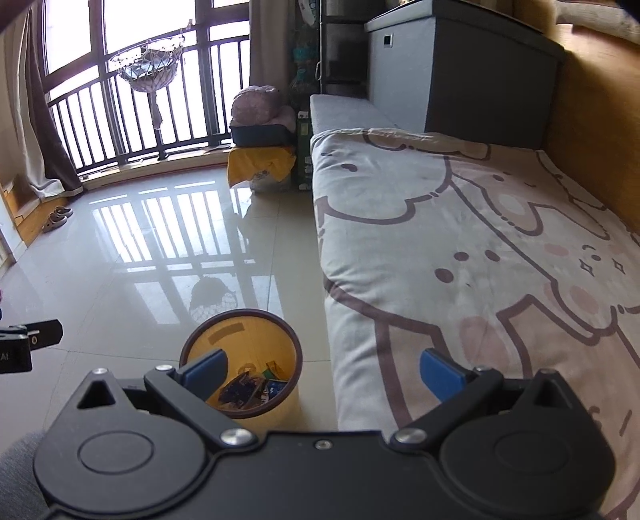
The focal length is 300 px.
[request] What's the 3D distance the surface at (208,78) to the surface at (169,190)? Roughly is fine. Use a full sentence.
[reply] Taking depth into account, the surface at (208,78) and the surface at (169,190) are 81 cm apart.
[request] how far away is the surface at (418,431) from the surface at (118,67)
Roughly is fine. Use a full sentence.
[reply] The distance separating the surface at (118,67) and the surface at (418,431) is roughly 179 cm.
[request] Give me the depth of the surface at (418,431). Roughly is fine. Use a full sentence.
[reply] Measured from the camera, the surface at (418,431) is 6 cm away.
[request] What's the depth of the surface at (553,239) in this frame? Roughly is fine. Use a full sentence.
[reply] The camera depth at the surface at (553,239) is 34 cm.
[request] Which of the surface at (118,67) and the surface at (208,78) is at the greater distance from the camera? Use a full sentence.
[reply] Of the surface at (118,67) and the surface at (208,78), the one sitting further away is the surface at (208,78).
